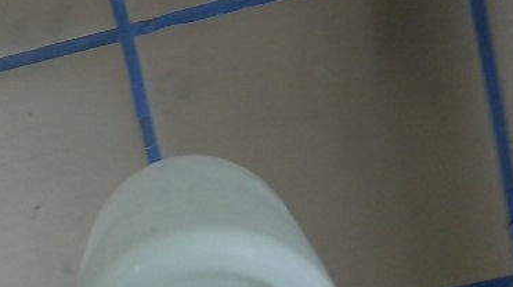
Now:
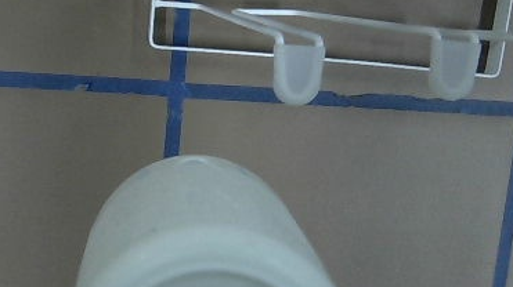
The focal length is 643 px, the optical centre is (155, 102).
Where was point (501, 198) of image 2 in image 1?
out of view
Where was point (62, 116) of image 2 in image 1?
[368, 1]
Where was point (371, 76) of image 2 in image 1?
out of view
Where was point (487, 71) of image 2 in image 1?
out of view
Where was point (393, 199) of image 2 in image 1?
out of view
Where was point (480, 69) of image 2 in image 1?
out of view
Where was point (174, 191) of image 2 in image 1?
moved
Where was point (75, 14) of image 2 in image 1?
out of view
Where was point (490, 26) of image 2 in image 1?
out of view
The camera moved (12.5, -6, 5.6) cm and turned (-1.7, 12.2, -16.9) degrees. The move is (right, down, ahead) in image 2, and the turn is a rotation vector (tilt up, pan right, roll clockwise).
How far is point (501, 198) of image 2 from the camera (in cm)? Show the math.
Same point in image 1: out of view, so can't triangulate
Depth ≈ 44.0 cm
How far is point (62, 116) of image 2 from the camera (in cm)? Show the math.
Same point in image 1: (368, 1)
Lens distortion: small
With the camera's turn undone = (368, 1) rotated by (1.7, -12.2, 16.9) degrees = (248, 31)
Shift in x = 248 - 62 = 186 px
Pixels from centre = 248 - 155 = 93 px
Depth = (focal length × move right - pixels from centre × move ahead) / shift = (643 × 12.5 - 93 × 5.6) / 186 = (8037.5 - 520.8) / 186 = 7516.7 / 186 = 40.4 cm
